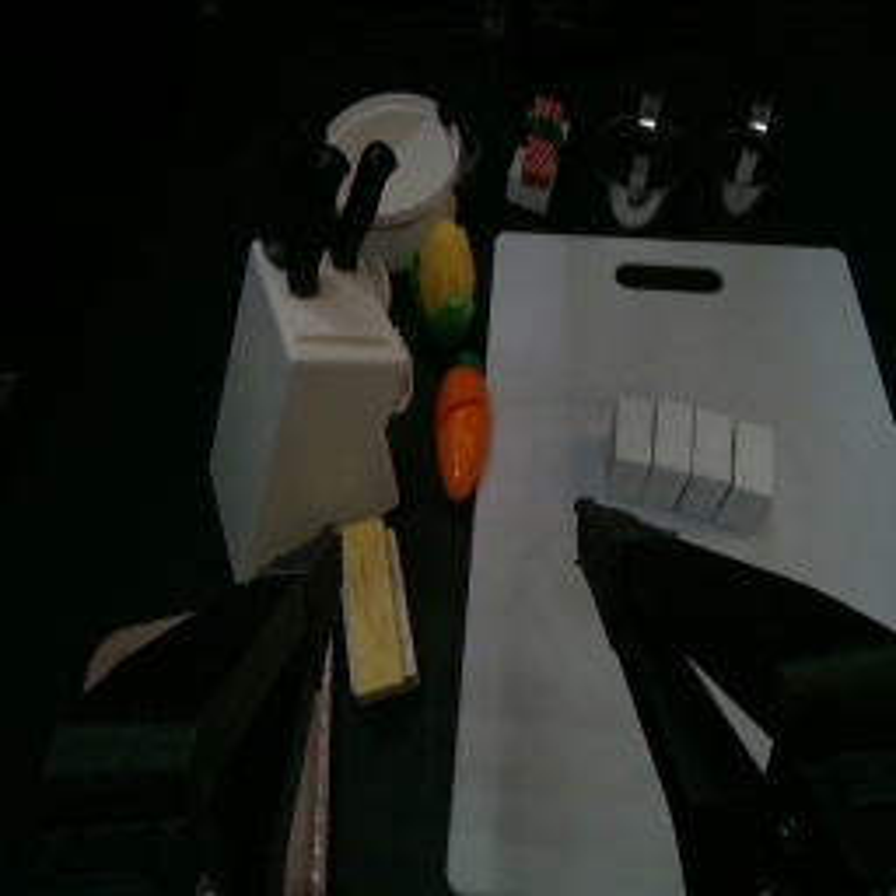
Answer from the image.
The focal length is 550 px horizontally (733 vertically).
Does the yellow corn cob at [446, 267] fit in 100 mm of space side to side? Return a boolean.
true
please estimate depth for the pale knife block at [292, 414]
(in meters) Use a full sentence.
Looking through the camera, the pale knife block at [292, 414] is about 0.262 m away.
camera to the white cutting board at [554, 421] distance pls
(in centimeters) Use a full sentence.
From the lens, the white cutting board at [554, 421] is about 37.3 cm away.
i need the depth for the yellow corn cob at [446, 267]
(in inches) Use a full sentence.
The camera sees the yellow corn cob at [446, 267] at a depth of 14.5 in.
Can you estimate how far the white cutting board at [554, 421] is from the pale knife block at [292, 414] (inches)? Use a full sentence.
The Euclidean distance from the pale knife block at [292, 414] to the white cutting board at [554, 421] measures 7.2 in.
